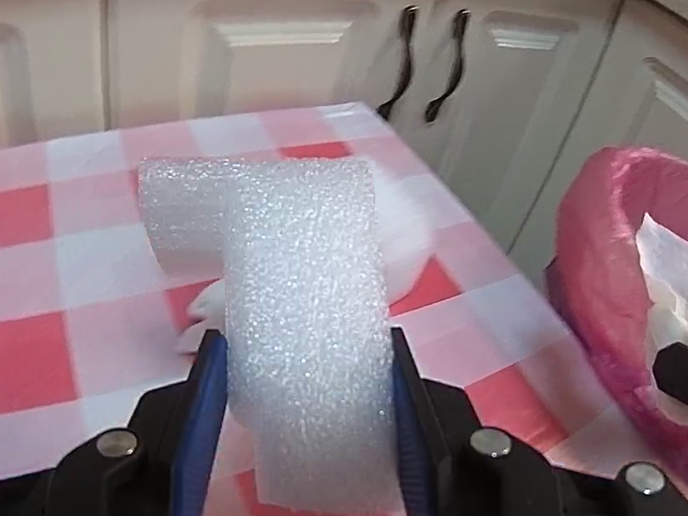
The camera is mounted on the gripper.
From the lens, the white foam block at (309, 346) is about 11.5 cm away.
The width of the white foam block at (309, 346) is 3.7 cm.
